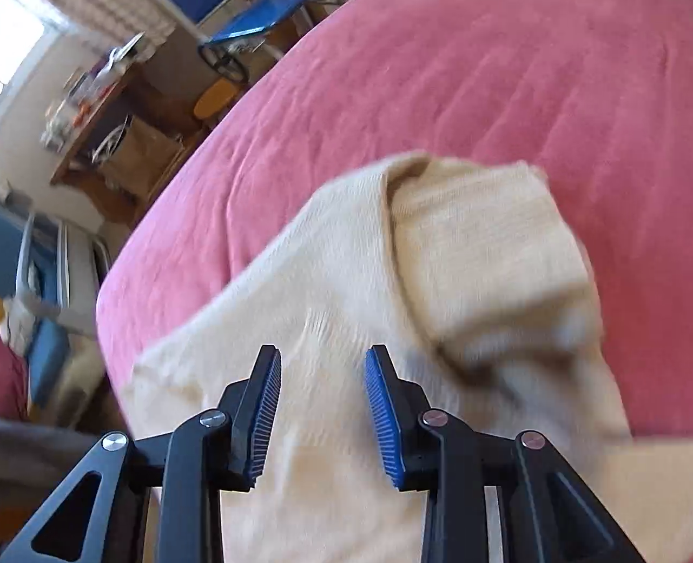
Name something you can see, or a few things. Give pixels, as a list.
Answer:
- sweater [327,451]
- pink blanket [515,60]

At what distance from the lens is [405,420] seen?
3.23 inches

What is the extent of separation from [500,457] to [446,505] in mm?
24

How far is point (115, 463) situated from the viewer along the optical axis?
0.175 feet

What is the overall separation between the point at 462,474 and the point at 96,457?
82 millimetres

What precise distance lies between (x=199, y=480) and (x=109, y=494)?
21 millimetres

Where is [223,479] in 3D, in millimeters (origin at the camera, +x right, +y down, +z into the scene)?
(-28, 47, 64)

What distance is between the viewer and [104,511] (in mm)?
40

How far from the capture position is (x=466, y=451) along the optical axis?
65mm

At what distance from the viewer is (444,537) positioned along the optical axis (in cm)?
4.4

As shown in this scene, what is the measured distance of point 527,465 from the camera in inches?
2.32

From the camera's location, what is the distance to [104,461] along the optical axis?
5.3 cm

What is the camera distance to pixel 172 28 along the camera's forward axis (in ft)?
2.77

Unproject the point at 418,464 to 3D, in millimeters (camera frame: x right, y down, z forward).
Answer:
(18, 43, 68)
